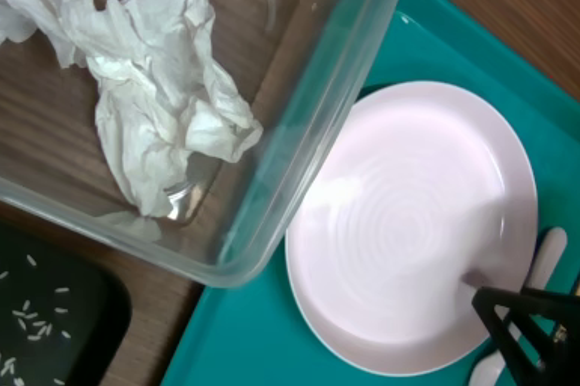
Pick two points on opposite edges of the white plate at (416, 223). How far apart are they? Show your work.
Actual span ≈ 18.8 cm
Edges: (348, 362), (487, 103)
Apparent span = √((487 − 348)² + (362 − 103)²) = 294 px
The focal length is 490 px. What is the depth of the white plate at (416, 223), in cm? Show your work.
Distance = focal length × actual span / apparent span = 490 × 18.8 / 294 = 31.3 cm
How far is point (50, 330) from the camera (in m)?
0.265
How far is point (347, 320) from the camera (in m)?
0.323
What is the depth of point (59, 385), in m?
0.271
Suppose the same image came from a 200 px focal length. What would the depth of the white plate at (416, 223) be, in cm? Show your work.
Distance = focal length × actual span / apparent span = 200 × 18.8 / 294 = 12.8 cm
